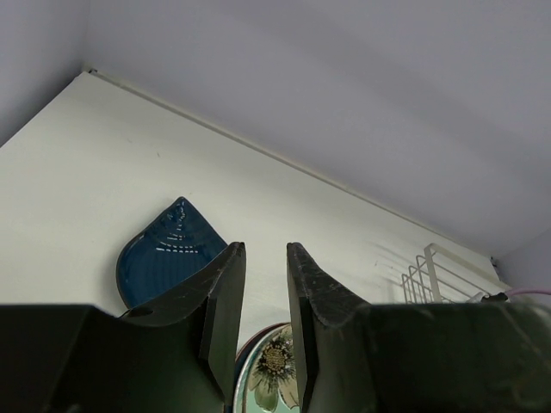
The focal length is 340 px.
- what depth is the surface at (40, 58) at
Report lengths in millimetres. Just the number.
= 491
- Give the 3D distance separating the surface at (242, 77) and the surface at (40, 58). Report lengths in millimetres. Just the number.
= 337
- Are the camera and the surface at (242, 77) separated by more than 390 mm?
= Yes.
- What distance is the surface at (238, 57) from the camera at? Report lengths in millimetres. Just the number.
= 649
- Depth order question: does the surface at (525, 19) come after the surface at (399, 147) going away from the camera?
= No.
- How much distance separates the camera from the surface at (398, 385)? Report lengths in millimetres. Just the number.
= 29
